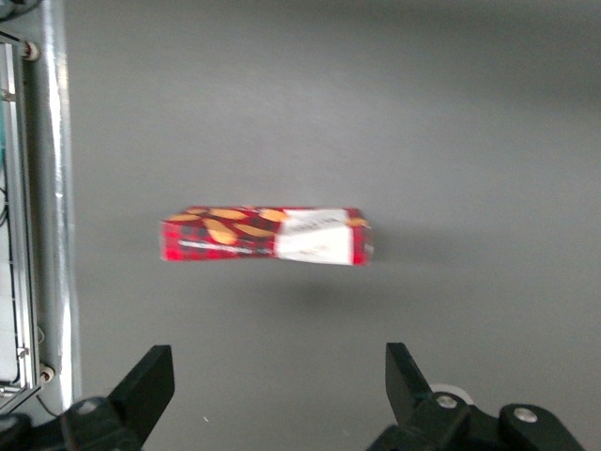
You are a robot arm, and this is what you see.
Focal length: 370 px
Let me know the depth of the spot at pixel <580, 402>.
About 49.7 centimeters
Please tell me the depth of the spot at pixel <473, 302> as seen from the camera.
About 47.8 centimeters
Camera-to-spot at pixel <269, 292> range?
About 49.0 centimeters
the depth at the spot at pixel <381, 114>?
About 43.9 centimeters
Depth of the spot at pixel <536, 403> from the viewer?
About 50.1 centimeters
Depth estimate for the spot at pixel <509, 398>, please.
About 50.2 centimeters
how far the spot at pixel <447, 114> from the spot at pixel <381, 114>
About 7.8 centimeters
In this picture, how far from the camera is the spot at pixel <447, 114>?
About 43.5 centimeters
